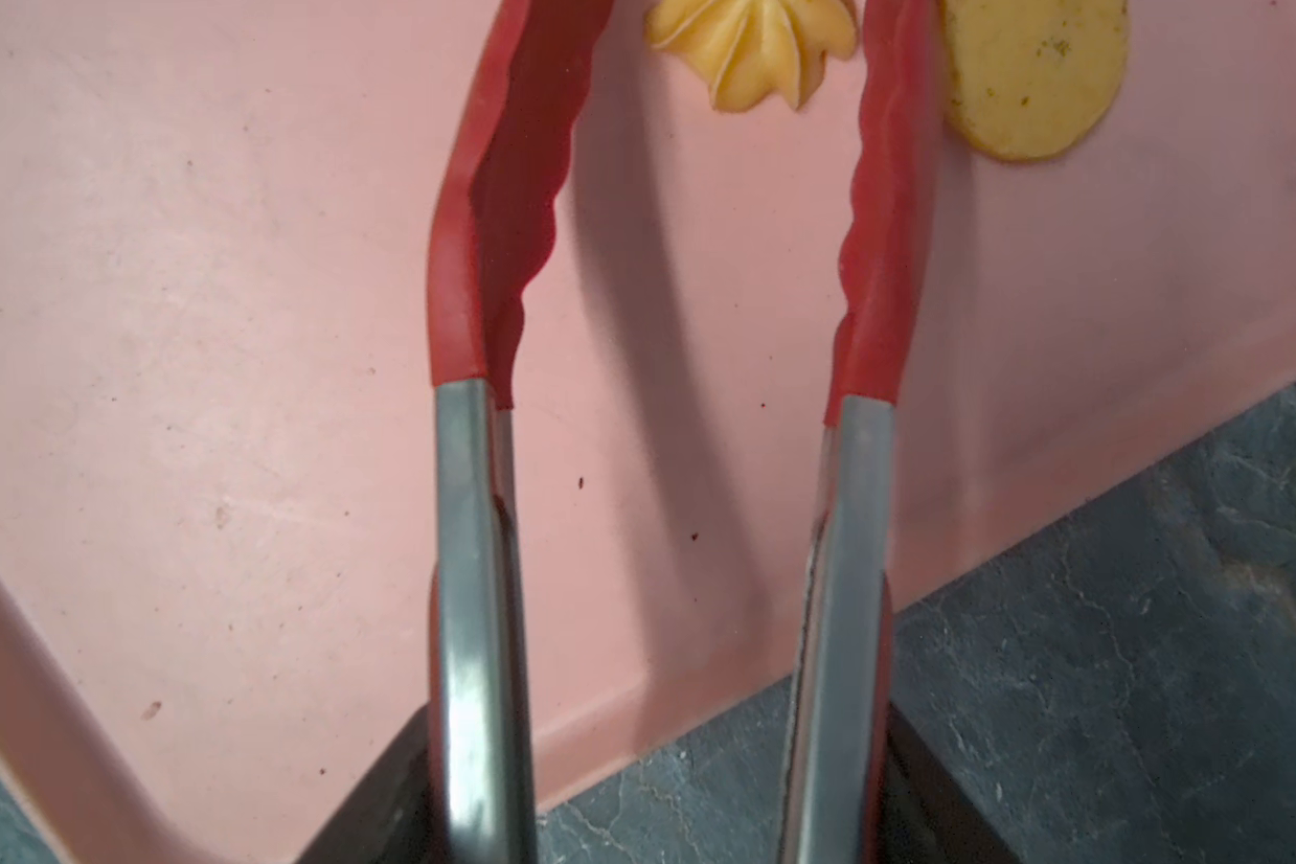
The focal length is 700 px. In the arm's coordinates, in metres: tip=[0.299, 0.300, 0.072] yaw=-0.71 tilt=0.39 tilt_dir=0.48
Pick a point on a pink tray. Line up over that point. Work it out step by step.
Pink tray: at (80, 7)
Going straight down, the gripper lands at: (625, 581)
Offset right in the image ≈ -0.097 m
Offset up in the image ≈ 0.104 m
Image right, in the arm's axes = (cos(yaw), sin(yaw)) = (cos(-0.71), sin(-0.71)) = (0.758, -0.652)
Image up, in the arm's axes = (-sin(yaw), cos(yaw)) = (0.652, 0.758)
Move = offset right * image right + offset up * image up = -0.097 * (0.758, -0.652) + 0.104 * (0.652, 0.758) = (-0.006, 0.142) m
New position = tip + move = (0.299, 0.300) + (-0.006, 0.142) = (0.293, 0.442) m
Distance to move = sqrt((-0.006)^2 + 0.142^2) = 0.142 m
Lined up to begin with (within 0.02 m)? 0.142 >= 0.02, so no
